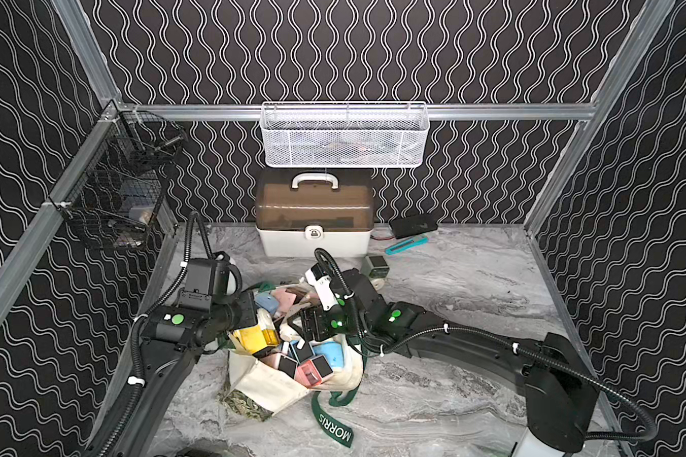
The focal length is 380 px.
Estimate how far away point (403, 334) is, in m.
0.579
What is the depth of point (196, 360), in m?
0.527
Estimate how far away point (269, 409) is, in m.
0.805
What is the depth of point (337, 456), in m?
0.805
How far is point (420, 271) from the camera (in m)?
1.127
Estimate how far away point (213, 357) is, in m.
0.944
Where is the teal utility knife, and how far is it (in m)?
(411, 243), 1.166 m
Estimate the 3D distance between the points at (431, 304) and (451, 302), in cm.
5.7
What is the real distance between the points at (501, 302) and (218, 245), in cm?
84.7
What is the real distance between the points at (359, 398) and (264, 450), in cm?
23.7
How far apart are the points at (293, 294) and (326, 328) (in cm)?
21.2
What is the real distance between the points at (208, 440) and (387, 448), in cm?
38.9
